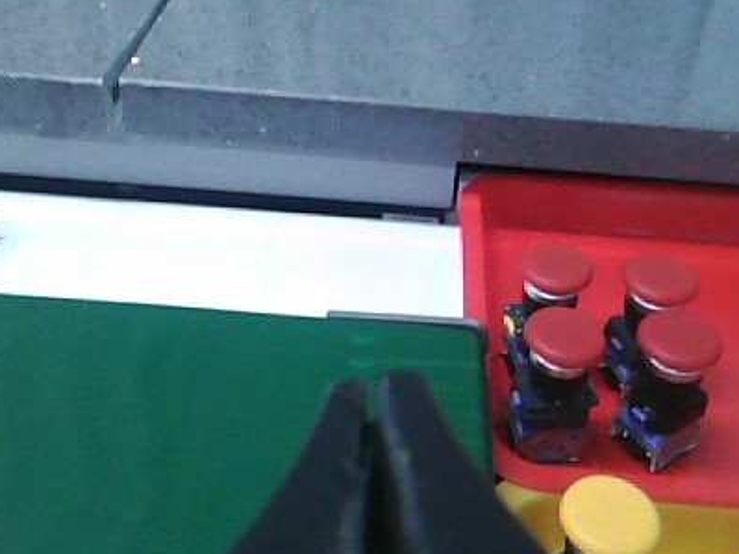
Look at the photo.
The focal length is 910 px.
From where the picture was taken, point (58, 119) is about 0.583 m away.
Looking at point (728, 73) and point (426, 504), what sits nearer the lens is point (426, 504).
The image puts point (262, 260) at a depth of 0.587 m.
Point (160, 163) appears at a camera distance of 0.614 m.
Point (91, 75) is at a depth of 0.566 m.
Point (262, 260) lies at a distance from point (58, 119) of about 0.159 m.
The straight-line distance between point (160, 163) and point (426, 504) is 0.558 m.
